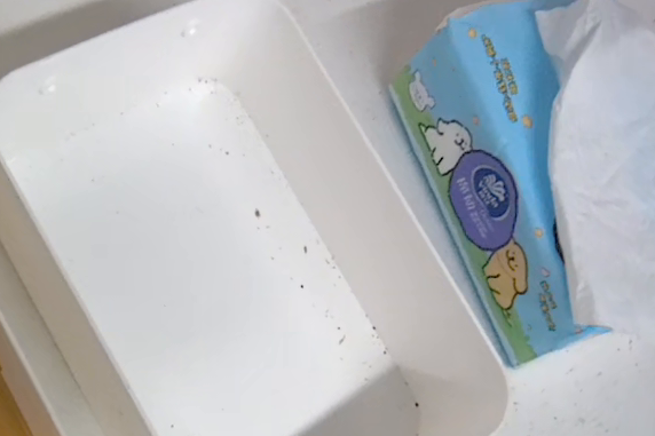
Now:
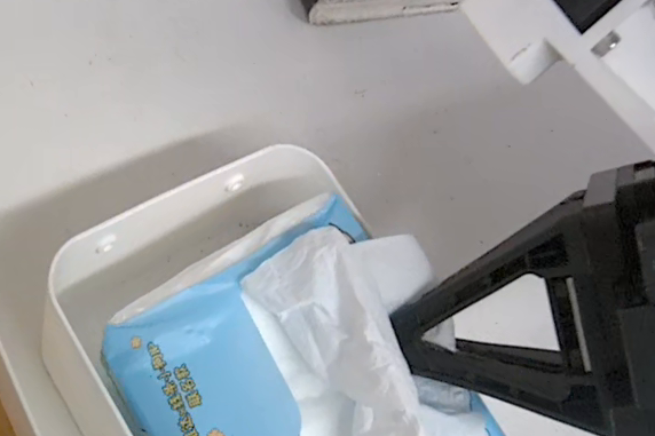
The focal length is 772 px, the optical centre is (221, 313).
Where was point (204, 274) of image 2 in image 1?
moved
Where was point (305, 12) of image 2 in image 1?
out of view
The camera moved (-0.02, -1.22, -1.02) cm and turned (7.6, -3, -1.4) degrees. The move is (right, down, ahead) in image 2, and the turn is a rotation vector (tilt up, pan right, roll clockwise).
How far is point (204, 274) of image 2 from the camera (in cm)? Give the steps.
Match in image 1: it moved, so can't triangulate
Depth by eye ≈ 26.8 cm
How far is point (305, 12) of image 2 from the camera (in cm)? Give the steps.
Match in image 1: out of view, so can't triangulate
Depth by eye ≈ 42.3 cm
